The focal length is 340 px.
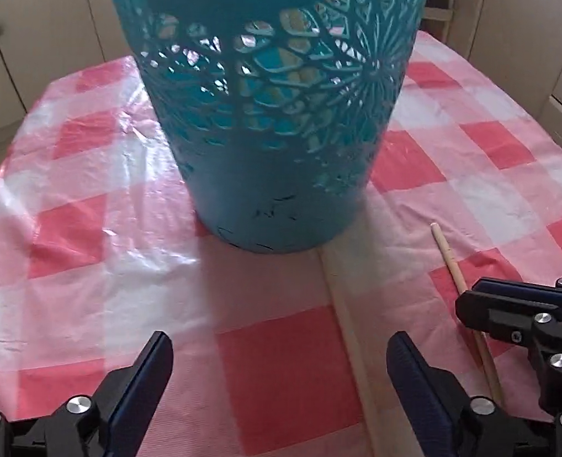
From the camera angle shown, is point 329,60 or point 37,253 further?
point 37,253

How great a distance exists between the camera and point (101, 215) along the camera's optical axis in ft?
0.63

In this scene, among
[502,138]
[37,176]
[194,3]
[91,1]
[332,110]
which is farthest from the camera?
[91,1]

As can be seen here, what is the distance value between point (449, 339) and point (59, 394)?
18.9 cm

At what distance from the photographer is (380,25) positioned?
8.6 centimetres

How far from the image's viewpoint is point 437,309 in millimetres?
152

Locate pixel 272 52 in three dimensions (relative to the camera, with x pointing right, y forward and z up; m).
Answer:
(-0.002, 0.085, 0.048)

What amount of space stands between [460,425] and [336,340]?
8.3 centimetres

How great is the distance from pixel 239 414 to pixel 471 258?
14.5 centimetres

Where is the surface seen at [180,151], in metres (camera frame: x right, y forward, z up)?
(-0.042, 0.135, 0.032)

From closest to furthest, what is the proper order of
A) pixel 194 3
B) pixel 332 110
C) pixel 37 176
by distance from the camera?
pixel 194 3 < pixel 332 110 < pixel 37 176

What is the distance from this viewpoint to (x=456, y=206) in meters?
0.19

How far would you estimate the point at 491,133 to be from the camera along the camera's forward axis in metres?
0.25

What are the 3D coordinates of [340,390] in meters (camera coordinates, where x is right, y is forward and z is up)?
(0.025, 0.129, -0.067)

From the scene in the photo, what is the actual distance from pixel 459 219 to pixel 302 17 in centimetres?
15.9

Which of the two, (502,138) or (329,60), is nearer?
(329,60)

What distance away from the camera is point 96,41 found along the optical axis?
885 mm

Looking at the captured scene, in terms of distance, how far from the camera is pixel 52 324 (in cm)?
14.5

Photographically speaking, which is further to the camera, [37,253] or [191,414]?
[37,253]

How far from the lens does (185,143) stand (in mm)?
127

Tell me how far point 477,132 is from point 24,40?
127.2 cm

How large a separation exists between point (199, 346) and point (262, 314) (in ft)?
0.11

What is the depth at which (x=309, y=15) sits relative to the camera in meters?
0.08
